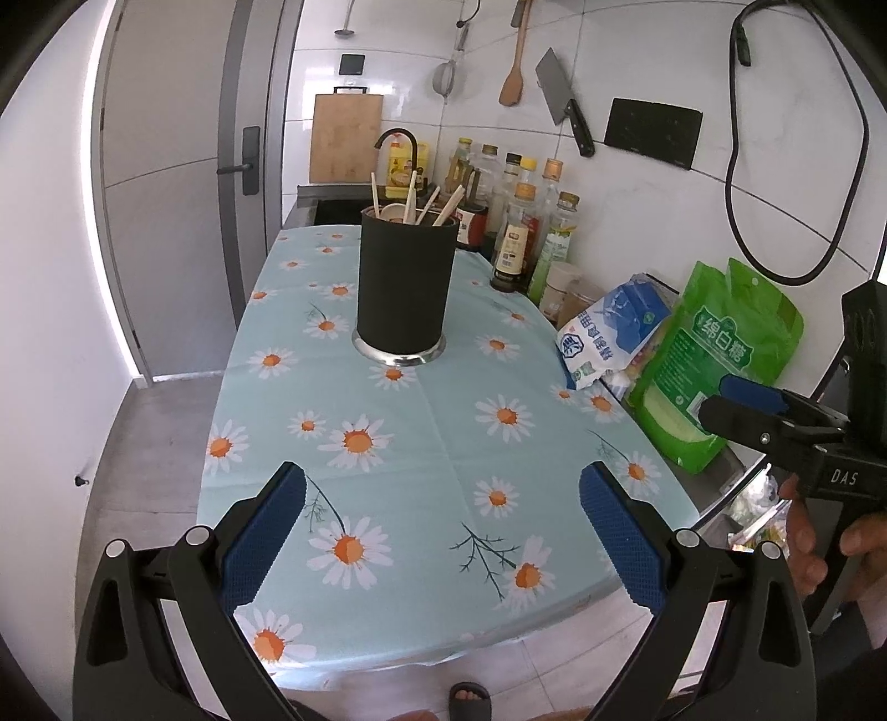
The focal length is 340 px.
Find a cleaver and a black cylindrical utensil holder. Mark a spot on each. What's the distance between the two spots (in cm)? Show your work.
Cleaver: at (563, 100), depth ≈ 46.0 cm
Black cylindrical utensil holder: at (405, 286), depth ≈ 34.4 cm
Offset in the image plane ≈ 48.9 cm
Depth offset = 46.0 − 34.4 = 11.6 cm
Distance = √(offset in the image plane² + depth offset²) = √(48.9² + 11.6²) = 50.3 cm
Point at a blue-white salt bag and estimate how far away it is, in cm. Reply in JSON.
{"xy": [610, 339], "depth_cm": 41.4}
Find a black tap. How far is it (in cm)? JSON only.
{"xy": [414, 152], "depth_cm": 100.7}
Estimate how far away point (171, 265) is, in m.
1.074
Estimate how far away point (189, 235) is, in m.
1.039
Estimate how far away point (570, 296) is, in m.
0.474
